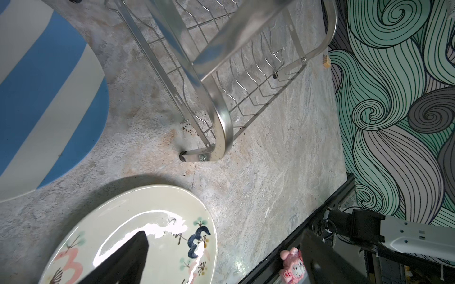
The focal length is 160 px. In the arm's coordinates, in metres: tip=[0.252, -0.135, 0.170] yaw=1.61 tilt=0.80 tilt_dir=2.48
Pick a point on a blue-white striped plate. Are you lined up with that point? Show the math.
Blue-white striped plate: pixel (54, 97)
Spot straight below the gripper: (161, 198)
Gap right in the picture ≈ -0.112 m
Gap up in the picture ≈ 0.110 m
Picture right, in the arm's axes = (cos(yaw), sin(yaw)) = (cos(1.61), sin(1.61)) = (-0.039, 0.999)
Picture up, in the arm's axes = (-sin(yaw), cos(yaw)) = (-0.999, -0.039)
Move = gap right * picture right + gap up * picture up = -0.112 * (-0.039, 0.999) + 0.110 * (-0.999, -0.039) = (-0.106, -0.116) m
New position = tip + move = (0.252, -0.135) + (-0.106, -0.116) = (0.146, -0.251) m
Distance to move = sqrt((-0.106)^2 + (-0.116)^2) = 0.157 m
Lined up (within 0.02 m)? 0.157 >= 0.02, so no
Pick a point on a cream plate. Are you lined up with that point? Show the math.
Cream plate: pixel (161, 210)
Spot straight below the gripper: (161, 198)
Gap right in the picture ≈ 0.003 m
Gap up in the picture ≈ -0.017 m
Picture right, in the arm's axes = (cos(yaw), sin(yaw)) = (cos(1.61), sin(1.61)) = (-0.039, 0.999)
Picture up, in the arm's axes = (-sin(yaw), cos(yaw)) = (-0.999, -0.039)
Move = gap right * picture right + gap up * picture up = 0.003 * (-0.039, 0.999) + (-0.017) * (-0.999, -0.039) = (0.017, 0.004) m
New position = tip + move = (0.252, -0.135) + (0.017, 0.004) = (0.269, -0.131) m
Distance to move = sqrt(0.017^2 + 0.004^2) = 0.017 m
Lined up (within 0.02 m)? 0.017 < 0.02, so yes
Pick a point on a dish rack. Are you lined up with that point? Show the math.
Dish rack: pixel (237, 74)
Spot straight below the gripper: (161, 198)
Gap right in the picture ≈ 0.149 m
Gap up in the picture ≈ 0.218 m
Picture right, in the arm's axes = (cos(yaw), sin(yaw)) = (cos(1.61), sin(1.61)) = (-0.039, 0.999)
Picture up, in the arm's axes = (-sin(yaw), cos(yaw)) = (-0.999, -0.039)
Move = gap right * picture right + gap up * picture up = 0.149 * (-0.039, 0.999) + 0.218 * (-0.999, -0.039) = (-0.224, 0.140) m
New position = tip + move = (0.252, -0.135) + (-0.224, 0.140) = (0.028, 0.005) m
Distance to move = sqrt((-0.224)^2 + 0.140^2) = 0.264 m
Lined up (within 0.02 m)? 0.264 >= 0.02, so no
